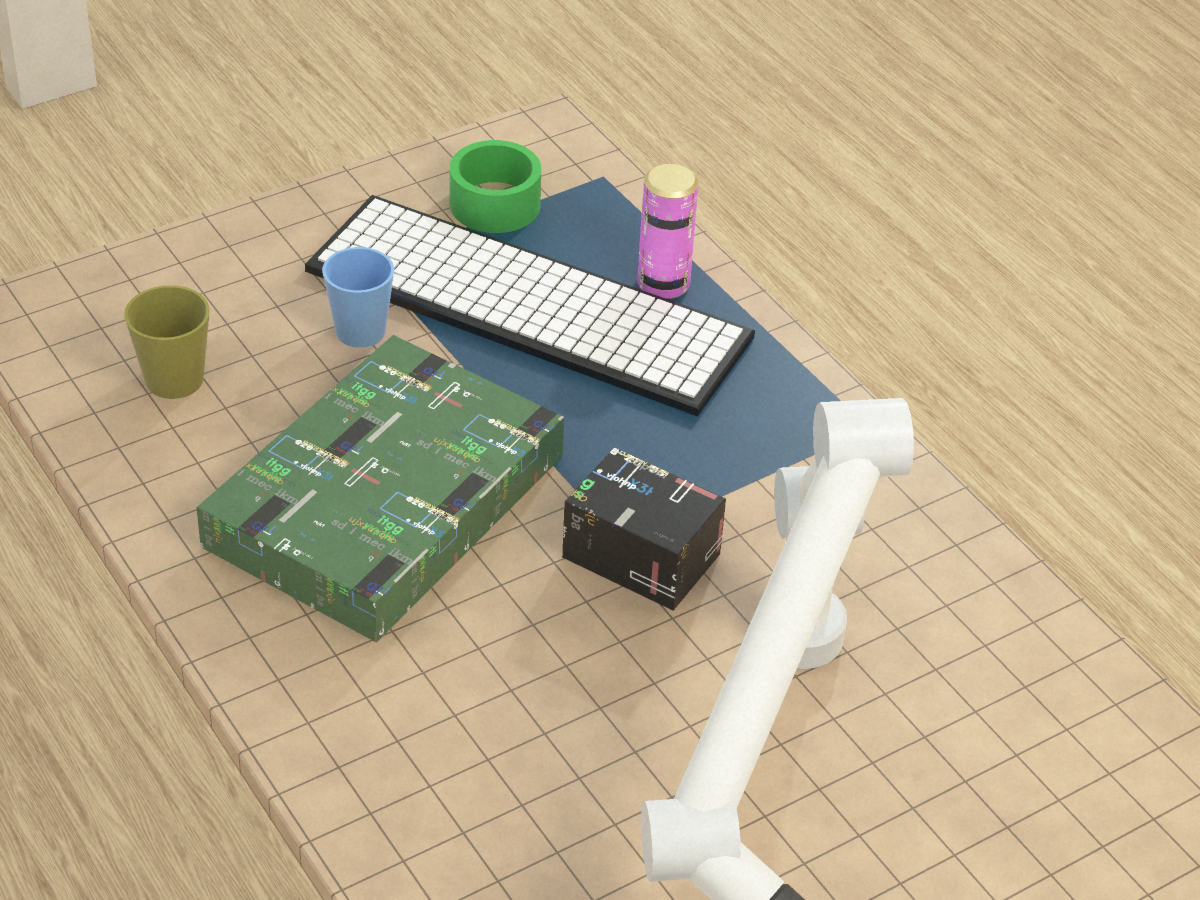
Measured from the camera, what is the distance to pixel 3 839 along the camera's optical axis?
2.929m

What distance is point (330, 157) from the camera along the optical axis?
395.7 cm

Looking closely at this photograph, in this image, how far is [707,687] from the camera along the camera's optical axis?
2.015 meters

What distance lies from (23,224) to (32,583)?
0.790 meters

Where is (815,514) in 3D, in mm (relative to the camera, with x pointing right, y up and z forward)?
(157, -47, 1741)

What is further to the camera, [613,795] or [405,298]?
[405,298]

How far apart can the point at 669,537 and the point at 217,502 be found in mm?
395

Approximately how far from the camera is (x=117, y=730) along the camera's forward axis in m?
3.060

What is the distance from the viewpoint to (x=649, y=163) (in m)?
3.980

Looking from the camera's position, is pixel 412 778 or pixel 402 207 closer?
pixel 412 778

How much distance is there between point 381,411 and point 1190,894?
0.820m

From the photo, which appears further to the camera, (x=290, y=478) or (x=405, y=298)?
(x=405, y=298)

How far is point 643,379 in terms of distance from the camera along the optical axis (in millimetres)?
2271

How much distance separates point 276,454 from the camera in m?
2.124

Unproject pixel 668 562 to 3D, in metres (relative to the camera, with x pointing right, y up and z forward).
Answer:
(0.058, -0.096, 2.040)

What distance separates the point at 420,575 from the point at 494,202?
514 millimetres

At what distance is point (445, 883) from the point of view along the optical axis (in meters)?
1.858
